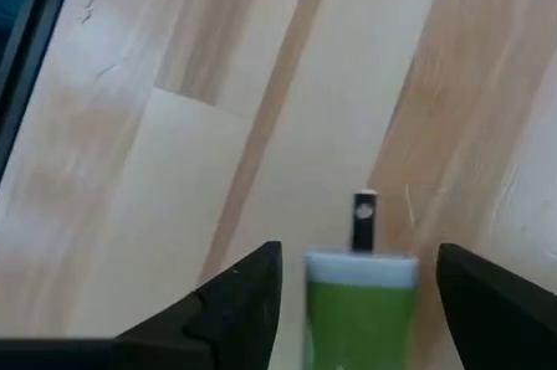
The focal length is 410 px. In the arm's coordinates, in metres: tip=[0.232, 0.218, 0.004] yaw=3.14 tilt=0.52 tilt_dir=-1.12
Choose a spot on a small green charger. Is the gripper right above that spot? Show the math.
Small green charger: at (357, 319)
Spot straight below the gripper: (359, 258)
Offset right in the image ≈ 0.001 m
Offset up in the image ≈ -0.013 m
Image right, in the arm's axes = (cos(yaw), sin(yaw)) = (cos(3.14), sin(3.14)) = (-1.000, 0.002)
Image up, in the arm's axes = (-sin(yaw), cos(yaw)) = (-0.002, -1.000)
Move = offset right * image right + offset up * image up = 0.001 * (-1.000, 0.002) + (-0.013) * (-0.002, -1.000) = (-0.001, 0.013) m
Goal = tip + move = (0.232, 0.218) + (-0.001, 0.013) = (0.231, 0.231) m
Length of the move = sqrt((-0.001)^2 + 0.013^2) = 0.013 m
Lined up (within 0.02 m)? 0.013 < 0.02, so yes
